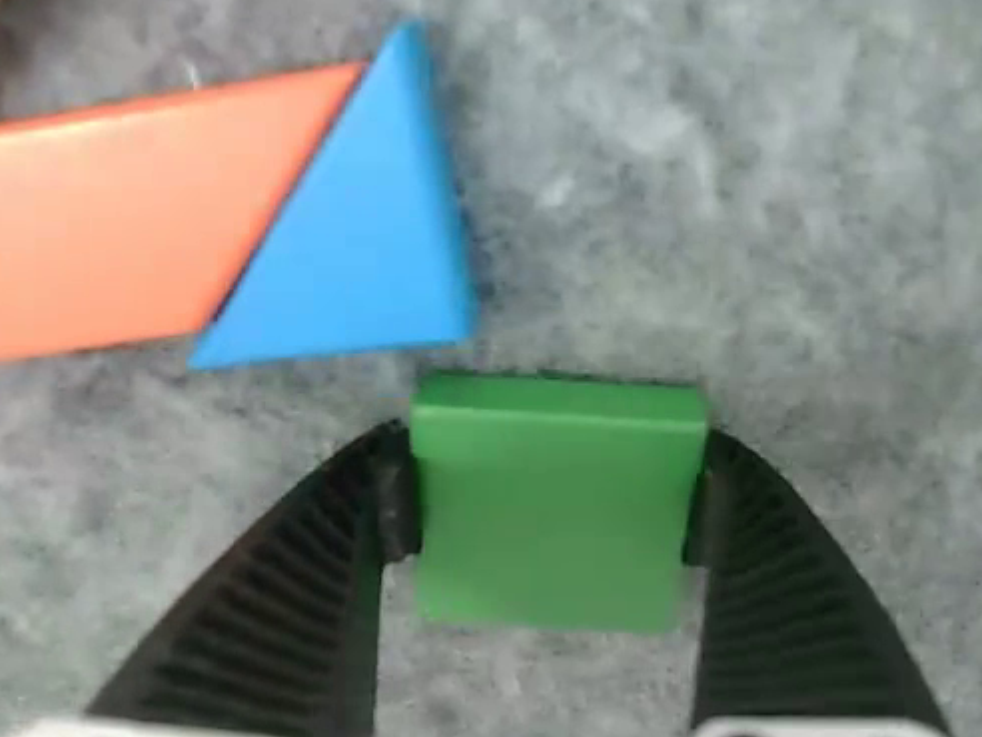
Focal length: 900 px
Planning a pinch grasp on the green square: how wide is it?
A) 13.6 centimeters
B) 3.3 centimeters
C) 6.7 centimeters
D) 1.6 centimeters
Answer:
B
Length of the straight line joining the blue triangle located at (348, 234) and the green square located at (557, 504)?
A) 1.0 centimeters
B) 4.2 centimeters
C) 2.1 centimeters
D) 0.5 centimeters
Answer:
B
